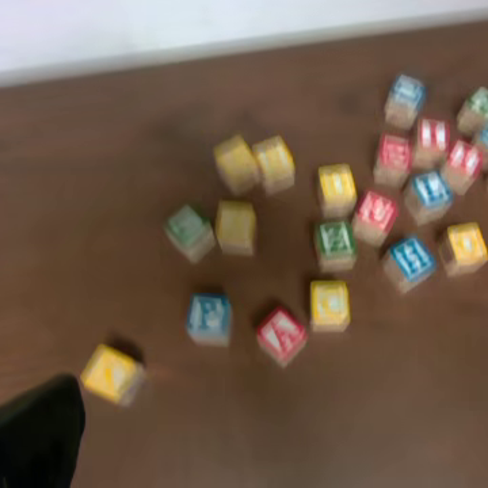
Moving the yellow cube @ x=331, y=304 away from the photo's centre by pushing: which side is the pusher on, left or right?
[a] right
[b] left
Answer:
[b] left
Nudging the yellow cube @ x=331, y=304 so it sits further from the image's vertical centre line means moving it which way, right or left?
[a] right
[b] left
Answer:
[a] right
